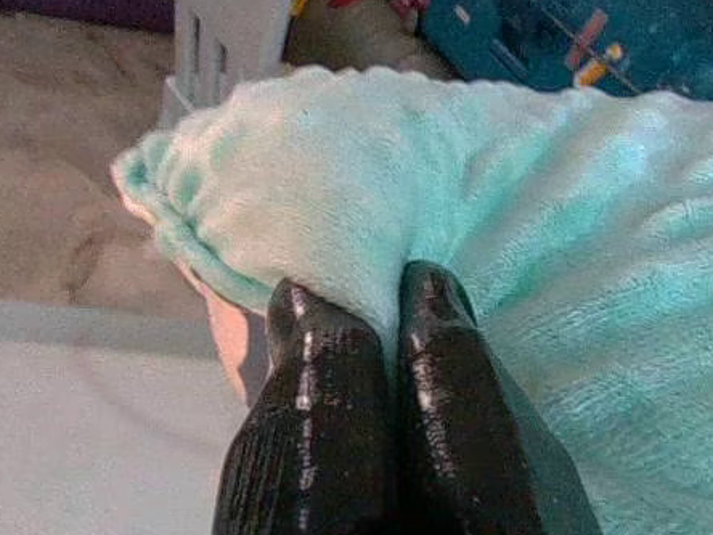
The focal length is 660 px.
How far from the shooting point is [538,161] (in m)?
0.15

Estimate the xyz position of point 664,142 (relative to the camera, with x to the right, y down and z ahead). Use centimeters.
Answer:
(7.4, -3.0, 15.9)

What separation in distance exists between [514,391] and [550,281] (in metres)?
0.05

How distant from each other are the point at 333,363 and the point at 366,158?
0.167 ft

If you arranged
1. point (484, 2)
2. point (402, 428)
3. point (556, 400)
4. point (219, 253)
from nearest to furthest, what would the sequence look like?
point (402, 428) < point (556, 400) < point (219, 253) < point (484, 2)

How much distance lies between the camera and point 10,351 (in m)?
0.26

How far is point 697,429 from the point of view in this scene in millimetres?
86

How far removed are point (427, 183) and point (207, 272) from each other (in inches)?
1.69

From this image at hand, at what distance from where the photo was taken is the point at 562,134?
0.509ft

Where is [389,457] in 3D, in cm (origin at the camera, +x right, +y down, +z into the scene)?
(0.3, 1.8, 6.4)

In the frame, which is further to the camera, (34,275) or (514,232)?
(34,275)

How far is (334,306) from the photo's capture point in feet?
0.27

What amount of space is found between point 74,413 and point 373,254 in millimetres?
239

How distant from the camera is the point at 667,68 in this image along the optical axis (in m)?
0.73

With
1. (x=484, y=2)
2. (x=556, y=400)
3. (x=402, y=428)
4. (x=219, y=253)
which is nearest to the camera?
(x=402, y=428)

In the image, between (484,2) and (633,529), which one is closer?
(633,529)

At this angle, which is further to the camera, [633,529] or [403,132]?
[403,132]

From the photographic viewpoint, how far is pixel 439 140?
13.3 centimetres

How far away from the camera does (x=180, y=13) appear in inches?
38.03

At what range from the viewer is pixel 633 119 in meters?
0.16

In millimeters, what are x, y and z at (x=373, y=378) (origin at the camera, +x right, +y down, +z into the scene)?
(2, 12, 71)

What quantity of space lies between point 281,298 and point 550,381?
0.134ft

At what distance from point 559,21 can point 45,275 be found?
0.88 meters
